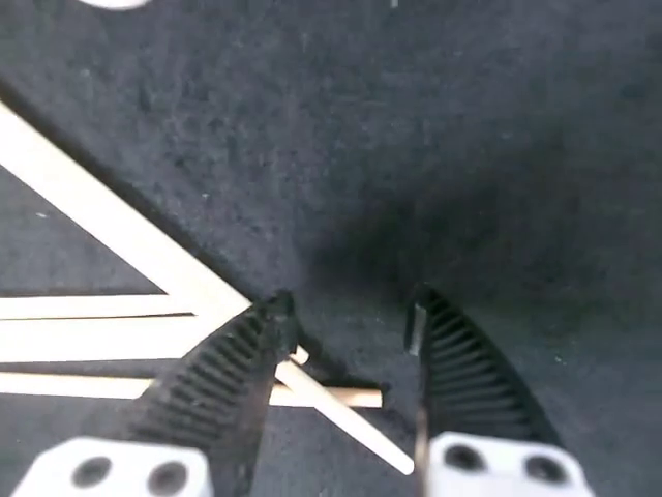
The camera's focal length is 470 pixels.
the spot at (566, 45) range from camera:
11 centimeters
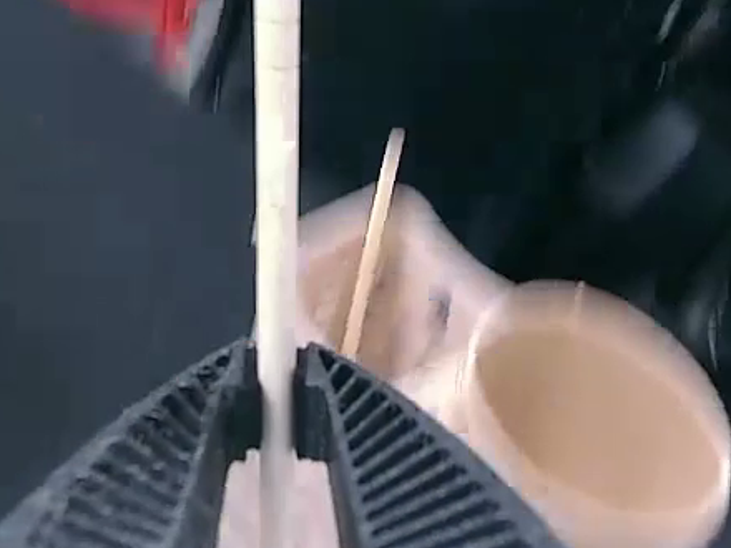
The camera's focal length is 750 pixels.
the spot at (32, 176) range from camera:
45 centimeters
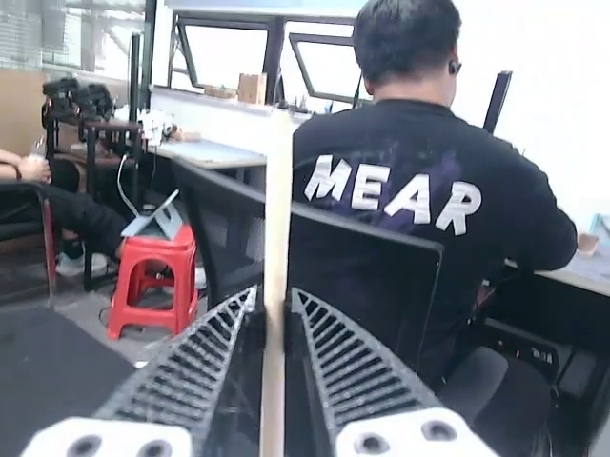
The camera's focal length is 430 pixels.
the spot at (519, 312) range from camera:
143 centimeters
